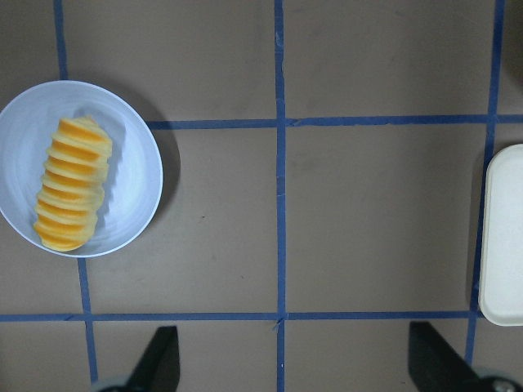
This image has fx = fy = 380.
L/R offset to the bread at (72, 183) from the tips? Report lengths in millimetres.

217 millimeters left.

The bread at (72, 183): how far in front of the fingers, along the direction the hand points? Report lengths in millimetres.

249 millimeters.

From the gripper's perspective, how far above or below its aim is the bread at (72, 183)? Report lengths in millimetres.

48 millimeters up.

